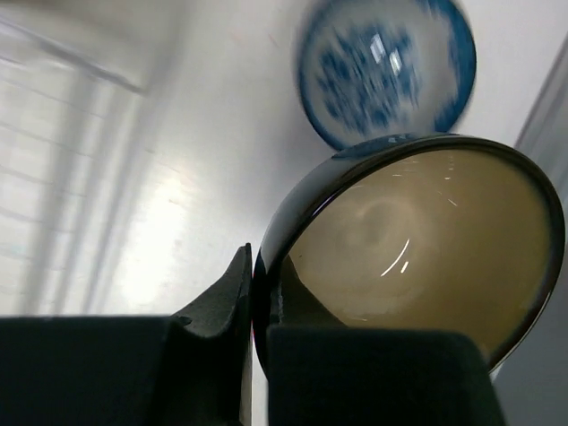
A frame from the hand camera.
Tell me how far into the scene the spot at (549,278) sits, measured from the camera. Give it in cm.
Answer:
In camera coordinates, the spot at (549,278) has a depth of 14.4 centimeters.
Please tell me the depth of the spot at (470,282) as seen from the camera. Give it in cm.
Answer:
The camera sees the spot at (470,282) at a depth of 16.1 centimeters.
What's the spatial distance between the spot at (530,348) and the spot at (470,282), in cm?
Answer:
As the crow flies, the spot at (530,348) to the spot at (470,282) is 26.8 centimeters.
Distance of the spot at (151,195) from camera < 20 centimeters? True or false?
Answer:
false
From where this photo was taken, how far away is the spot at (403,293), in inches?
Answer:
The spot at (403,293) appears at a camera distance of 6.8 inches.
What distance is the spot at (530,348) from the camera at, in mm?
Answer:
The spot at (530,348) has a depth from the camera of 348 millimeters.
